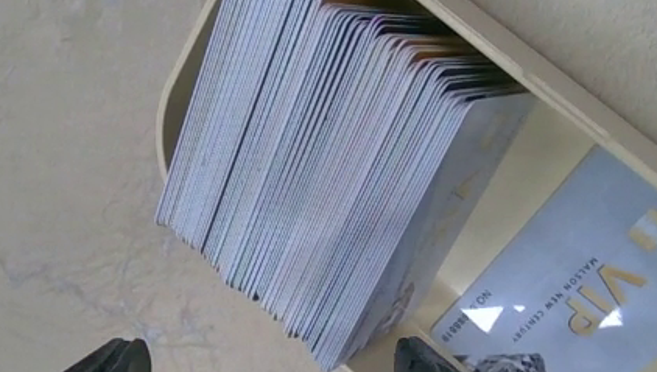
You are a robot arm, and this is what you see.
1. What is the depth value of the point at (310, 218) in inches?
6.9
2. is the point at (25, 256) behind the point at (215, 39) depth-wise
Yes
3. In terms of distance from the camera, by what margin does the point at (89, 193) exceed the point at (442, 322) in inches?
2.5
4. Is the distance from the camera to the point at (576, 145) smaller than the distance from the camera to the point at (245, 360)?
Yes
